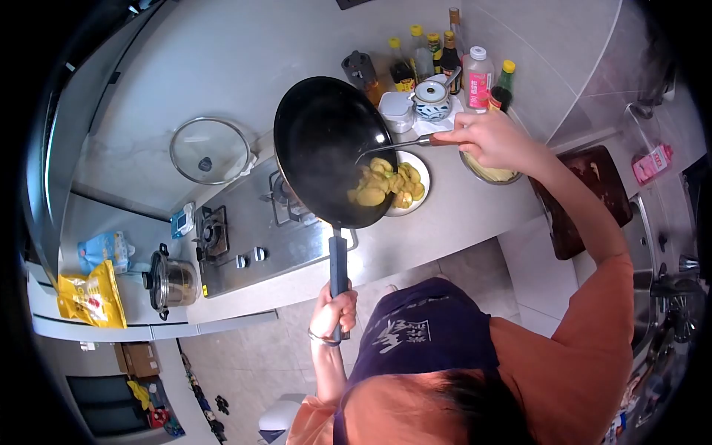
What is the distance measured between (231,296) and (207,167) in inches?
18.69

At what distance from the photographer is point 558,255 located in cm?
44.1

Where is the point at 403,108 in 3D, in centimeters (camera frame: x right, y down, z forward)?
(9.4, -30.9, 53.2)

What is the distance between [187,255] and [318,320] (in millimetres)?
947

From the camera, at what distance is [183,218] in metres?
0.87

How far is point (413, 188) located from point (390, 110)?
221 millimetres

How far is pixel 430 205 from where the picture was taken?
579 mm

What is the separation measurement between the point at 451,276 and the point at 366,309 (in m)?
0.58

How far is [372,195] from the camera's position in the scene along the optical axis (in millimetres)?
526

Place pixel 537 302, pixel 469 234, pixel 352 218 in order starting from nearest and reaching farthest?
pixel 352 218 < pixel 469 234 < pixel 537 302

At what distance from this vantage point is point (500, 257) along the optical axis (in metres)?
1.30

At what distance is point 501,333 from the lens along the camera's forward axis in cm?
27.8

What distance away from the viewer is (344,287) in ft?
1.19

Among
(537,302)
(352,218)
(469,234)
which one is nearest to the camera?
(352,218)

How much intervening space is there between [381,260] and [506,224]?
354 mm

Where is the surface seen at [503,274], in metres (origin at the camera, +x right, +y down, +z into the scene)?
(0.897, 0.310, 1.293)

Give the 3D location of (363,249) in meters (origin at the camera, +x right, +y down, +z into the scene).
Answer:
(-0.010, 0.059, 0.601)

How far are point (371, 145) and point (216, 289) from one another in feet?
2.62

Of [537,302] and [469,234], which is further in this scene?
[537,302]

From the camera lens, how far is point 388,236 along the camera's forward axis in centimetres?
58.9

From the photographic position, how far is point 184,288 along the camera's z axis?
69.5 cm

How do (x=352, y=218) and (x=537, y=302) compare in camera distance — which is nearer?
(x=352, y=218)
